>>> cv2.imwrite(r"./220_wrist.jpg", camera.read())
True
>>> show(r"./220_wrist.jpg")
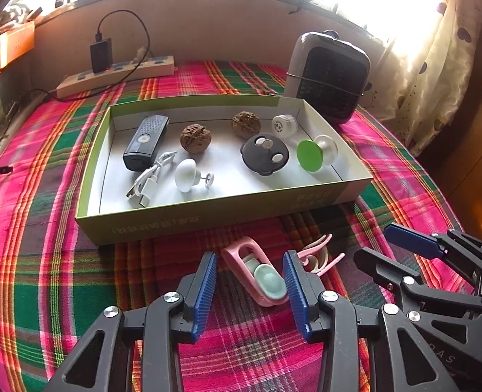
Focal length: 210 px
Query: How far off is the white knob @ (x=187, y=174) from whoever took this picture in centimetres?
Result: 15.1 cm
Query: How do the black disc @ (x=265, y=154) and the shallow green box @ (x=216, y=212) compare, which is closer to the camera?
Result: the shallow green box
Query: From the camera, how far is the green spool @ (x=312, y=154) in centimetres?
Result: 19.2 cm
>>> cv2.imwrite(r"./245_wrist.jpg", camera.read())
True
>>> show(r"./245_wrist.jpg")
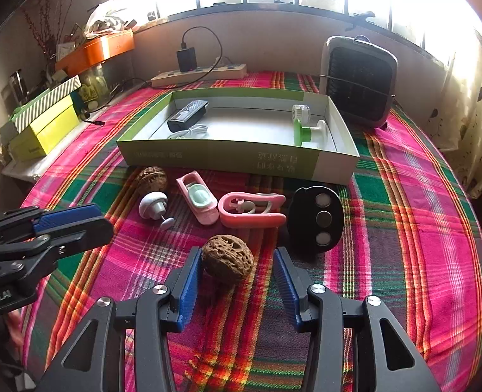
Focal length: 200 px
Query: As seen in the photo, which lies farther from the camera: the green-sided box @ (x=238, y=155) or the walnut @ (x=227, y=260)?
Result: the green-sided box
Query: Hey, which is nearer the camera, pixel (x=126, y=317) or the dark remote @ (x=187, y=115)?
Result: pixel (x=126, y=317)
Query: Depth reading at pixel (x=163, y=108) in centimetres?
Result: 25.1 cm
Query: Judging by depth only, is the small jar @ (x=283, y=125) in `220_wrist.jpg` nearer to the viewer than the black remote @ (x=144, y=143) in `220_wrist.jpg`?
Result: no
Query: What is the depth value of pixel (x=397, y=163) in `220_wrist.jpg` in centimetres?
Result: 27.7 cm
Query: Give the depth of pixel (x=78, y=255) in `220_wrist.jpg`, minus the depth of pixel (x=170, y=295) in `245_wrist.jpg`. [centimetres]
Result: 4.4 cm
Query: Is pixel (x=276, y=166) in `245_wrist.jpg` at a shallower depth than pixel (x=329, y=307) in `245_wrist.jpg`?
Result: no
